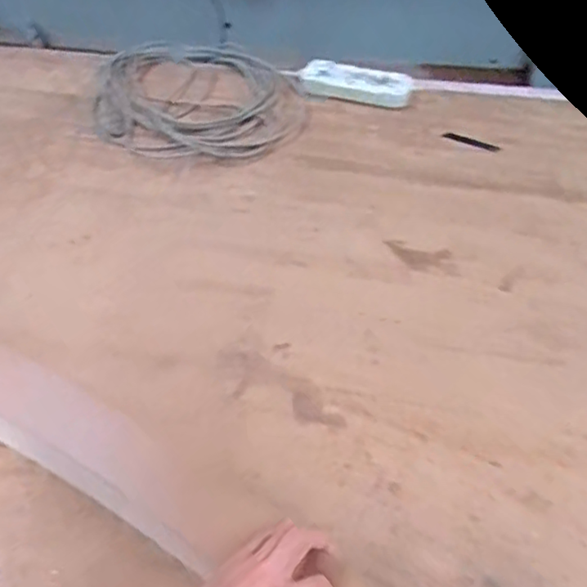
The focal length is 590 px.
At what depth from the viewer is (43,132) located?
40.53 inches

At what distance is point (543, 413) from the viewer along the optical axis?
668 mm

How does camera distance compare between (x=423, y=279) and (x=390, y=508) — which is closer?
(x=390, y=508)

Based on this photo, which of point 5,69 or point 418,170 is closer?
point 418,170

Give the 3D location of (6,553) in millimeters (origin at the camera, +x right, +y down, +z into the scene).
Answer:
(-281, 254, 577)

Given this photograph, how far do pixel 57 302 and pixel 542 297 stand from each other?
0.645 meters

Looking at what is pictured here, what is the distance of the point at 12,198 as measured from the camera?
0.934 m

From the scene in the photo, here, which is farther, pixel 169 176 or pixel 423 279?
pixel 169 176

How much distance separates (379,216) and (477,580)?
0.507m

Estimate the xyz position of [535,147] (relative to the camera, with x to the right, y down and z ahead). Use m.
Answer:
(0.402, -0.242, 0.978)

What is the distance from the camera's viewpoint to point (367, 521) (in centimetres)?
58.8

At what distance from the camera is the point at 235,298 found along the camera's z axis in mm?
774

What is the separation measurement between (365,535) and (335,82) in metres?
0.802

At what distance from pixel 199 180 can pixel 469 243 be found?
1.433 feet

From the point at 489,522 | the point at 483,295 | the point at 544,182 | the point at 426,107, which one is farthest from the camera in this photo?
the point at 426,107

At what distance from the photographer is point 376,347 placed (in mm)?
720

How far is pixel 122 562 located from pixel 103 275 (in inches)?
15.62

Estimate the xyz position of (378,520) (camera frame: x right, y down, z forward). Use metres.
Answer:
(0.085, 0.227, 0.589)

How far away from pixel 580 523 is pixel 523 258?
36.7 cm

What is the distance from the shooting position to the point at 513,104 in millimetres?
1059

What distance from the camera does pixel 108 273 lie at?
829mm

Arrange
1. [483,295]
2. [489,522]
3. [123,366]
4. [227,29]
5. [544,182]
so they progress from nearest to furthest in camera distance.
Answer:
[489,522], [123,366], [483,295], [544,182], [227,29]

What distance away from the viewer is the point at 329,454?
2.078 ft
